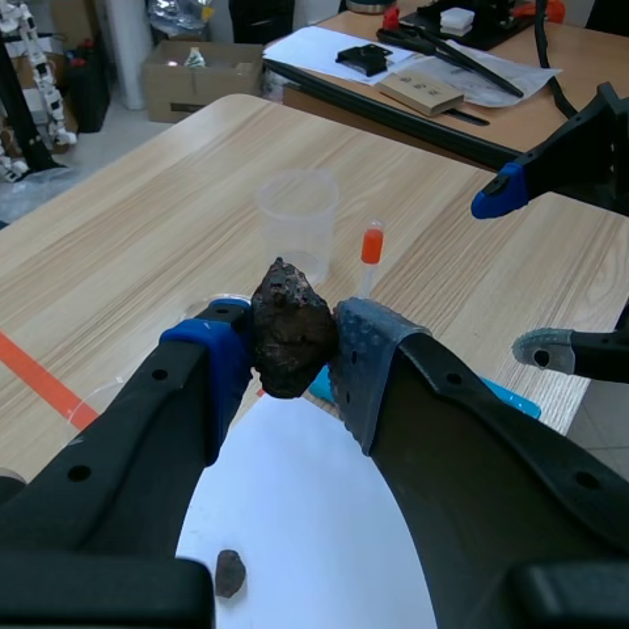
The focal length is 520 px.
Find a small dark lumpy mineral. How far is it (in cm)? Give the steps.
Position in the image: (295, 330)
Endpoints: (252, 329), (334, 326)
Span in pixels = sqrt((334 - 252)^2 + (329 - 326)^2) = 82 px
Actual span: about 2.2 cm
Depth = focal length * actual span / span in pixels = 520 * 2.2 / 82 = 14.0 cm
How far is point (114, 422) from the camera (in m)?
0.09
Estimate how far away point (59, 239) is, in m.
0.58
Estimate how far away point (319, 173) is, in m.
0.47
